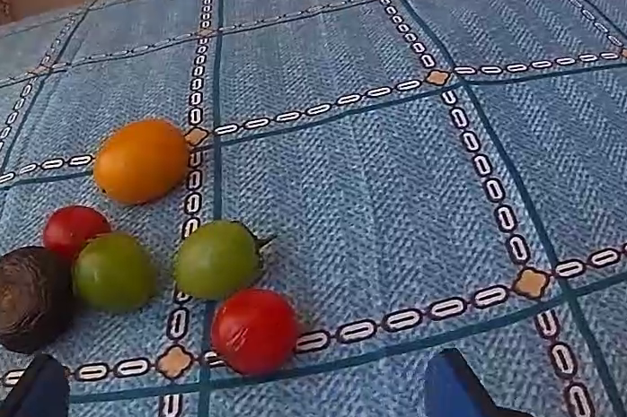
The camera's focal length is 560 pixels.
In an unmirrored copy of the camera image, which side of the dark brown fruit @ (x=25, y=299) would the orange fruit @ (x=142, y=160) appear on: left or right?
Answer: right
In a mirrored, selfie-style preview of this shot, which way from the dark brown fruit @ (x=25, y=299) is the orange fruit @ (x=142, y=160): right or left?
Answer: left
